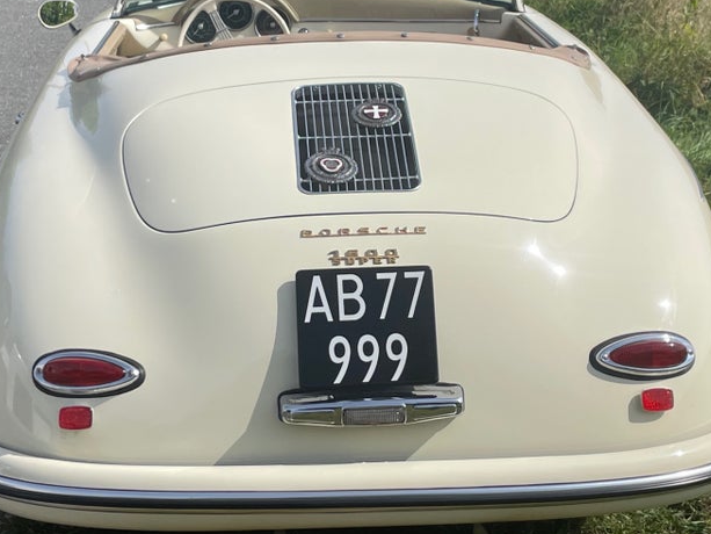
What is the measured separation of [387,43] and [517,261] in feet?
2.92

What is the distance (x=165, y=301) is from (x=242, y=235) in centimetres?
21

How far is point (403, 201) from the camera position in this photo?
2.16 metres

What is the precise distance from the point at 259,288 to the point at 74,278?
406 mm

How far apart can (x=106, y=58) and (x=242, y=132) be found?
811mm

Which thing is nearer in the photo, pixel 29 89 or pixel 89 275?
pixel 89 275

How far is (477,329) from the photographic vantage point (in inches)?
80.7

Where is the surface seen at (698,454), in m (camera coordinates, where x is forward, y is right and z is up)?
(2.06, 0.70, -0.38)

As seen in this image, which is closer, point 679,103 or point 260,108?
point 260,108

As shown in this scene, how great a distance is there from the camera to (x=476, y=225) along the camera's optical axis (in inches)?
83.6

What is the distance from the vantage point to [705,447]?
6.80 ft

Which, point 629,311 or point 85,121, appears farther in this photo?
point 85,121

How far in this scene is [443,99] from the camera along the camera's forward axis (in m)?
2.45

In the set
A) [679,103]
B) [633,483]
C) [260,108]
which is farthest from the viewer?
[679,103]

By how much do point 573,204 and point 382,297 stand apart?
0.53 meters

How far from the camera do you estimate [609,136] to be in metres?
2.52

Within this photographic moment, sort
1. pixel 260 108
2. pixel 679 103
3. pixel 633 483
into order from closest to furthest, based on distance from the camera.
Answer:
pixel 633 483 → pixel 260 108 → pixel 679 103

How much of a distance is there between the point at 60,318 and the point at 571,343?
1051 millimetres

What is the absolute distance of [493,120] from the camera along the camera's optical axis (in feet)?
7.87

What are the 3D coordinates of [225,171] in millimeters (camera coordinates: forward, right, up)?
(2222, -292, 215)

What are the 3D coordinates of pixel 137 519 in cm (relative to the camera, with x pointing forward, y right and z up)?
(196, -43, -49)

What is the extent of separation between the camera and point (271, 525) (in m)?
1.99

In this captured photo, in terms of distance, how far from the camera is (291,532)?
259 cm
